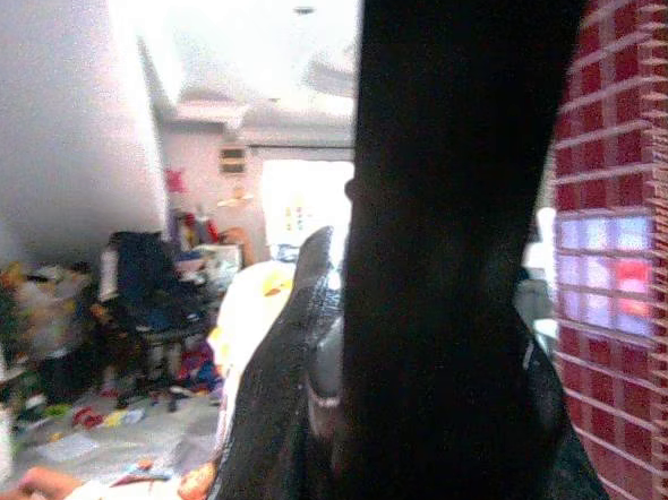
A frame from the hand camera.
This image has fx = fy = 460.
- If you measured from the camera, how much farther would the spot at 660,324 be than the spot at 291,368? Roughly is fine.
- Around 18 inches.
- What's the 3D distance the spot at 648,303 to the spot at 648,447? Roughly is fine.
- Around 7 inches.
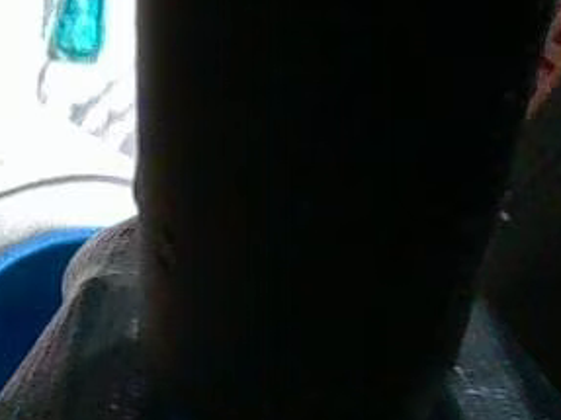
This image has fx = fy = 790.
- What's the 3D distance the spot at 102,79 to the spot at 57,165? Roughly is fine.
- Around 7 inches.
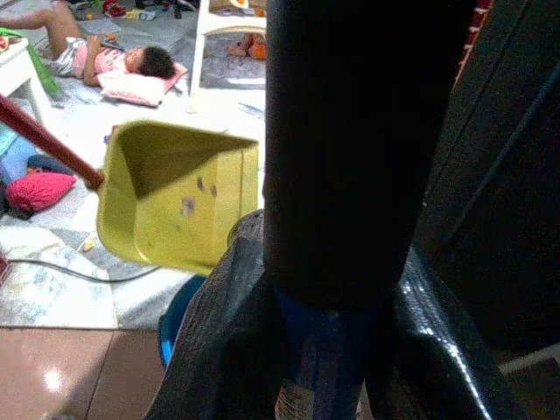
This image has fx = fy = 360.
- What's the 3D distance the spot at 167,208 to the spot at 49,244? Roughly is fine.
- Around 23 inches.
